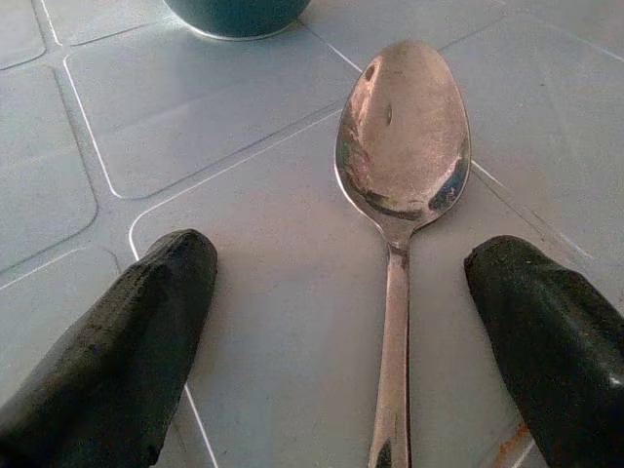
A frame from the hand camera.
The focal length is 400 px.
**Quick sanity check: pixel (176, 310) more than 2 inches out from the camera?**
yep

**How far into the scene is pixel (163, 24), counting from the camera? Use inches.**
7.3 inches

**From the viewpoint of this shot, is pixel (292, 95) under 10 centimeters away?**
nope

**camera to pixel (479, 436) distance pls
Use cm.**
8.2 centimeters

